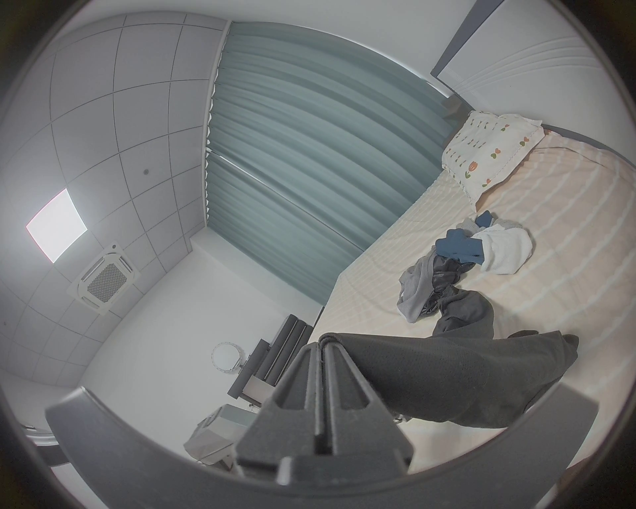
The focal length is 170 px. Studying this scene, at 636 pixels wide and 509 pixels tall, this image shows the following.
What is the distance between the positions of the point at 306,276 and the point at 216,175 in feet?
7.014

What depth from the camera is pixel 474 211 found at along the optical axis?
515mm

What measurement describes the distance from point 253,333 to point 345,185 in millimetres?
2787

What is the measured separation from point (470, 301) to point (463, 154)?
71.7cm

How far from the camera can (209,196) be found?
99.68 inches

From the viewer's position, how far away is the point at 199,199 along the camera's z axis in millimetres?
2484

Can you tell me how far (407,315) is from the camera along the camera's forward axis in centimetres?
52.6

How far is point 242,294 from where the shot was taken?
120.12 inches

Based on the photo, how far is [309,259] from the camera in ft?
8.388

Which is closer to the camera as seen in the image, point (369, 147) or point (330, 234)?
point (369, 147)

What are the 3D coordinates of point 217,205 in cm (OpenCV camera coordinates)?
(-169.2, -84.0, 259.8)

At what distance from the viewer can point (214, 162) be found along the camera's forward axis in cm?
204.4

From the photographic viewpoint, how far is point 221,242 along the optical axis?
10.140 ft

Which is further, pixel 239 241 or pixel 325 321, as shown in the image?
pixel 239 241

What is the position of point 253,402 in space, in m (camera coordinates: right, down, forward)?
(-0.957, 2.206, 1.979)

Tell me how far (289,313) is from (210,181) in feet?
8.521

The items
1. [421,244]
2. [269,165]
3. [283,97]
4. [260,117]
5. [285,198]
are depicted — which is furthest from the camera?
[285,198]

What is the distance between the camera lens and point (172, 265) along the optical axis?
266.2 centimetres

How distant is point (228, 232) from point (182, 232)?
2.721ft

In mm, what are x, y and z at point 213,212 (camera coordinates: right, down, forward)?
(-1903, -764, 2786)

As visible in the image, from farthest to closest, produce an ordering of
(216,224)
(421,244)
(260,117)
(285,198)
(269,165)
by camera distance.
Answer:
(216,224) > (285,198) > (269,165) > (260,117) > (421,244)

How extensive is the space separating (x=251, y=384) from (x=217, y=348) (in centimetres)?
85.6

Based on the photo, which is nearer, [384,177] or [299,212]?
[384,177]
